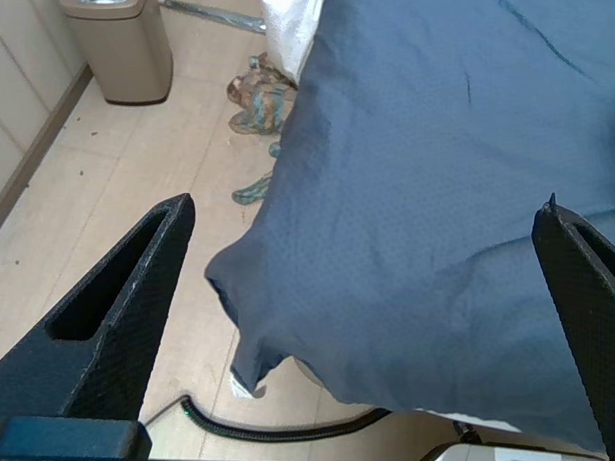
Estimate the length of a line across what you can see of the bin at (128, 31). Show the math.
Physical size ≈ 19.8 cm
Opposite edges: (80, 44), (162, 23)
Apparent size = √((162 − 80)² + (44 − 23)²) = 85 px
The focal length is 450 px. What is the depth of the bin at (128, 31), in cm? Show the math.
Depth = focal length × physical size / apparent size = 450 × 19.8 / 85 = 104.8 cm
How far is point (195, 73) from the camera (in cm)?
129.0
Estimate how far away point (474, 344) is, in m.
0.382
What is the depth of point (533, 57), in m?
0.522
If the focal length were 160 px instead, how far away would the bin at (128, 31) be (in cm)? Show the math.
Depth = focal length × physical size / apparent size = 160 × 19.8 / 85 = 37.3 cm
